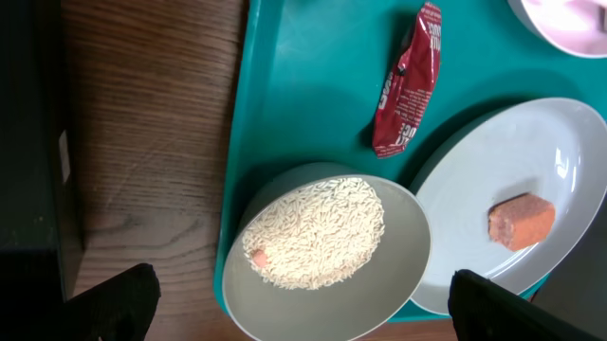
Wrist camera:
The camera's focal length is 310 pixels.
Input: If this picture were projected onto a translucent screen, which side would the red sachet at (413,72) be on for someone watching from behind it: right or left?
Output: Left.
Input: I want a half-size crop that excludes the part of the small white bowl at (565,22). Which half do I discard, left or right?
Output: Right.
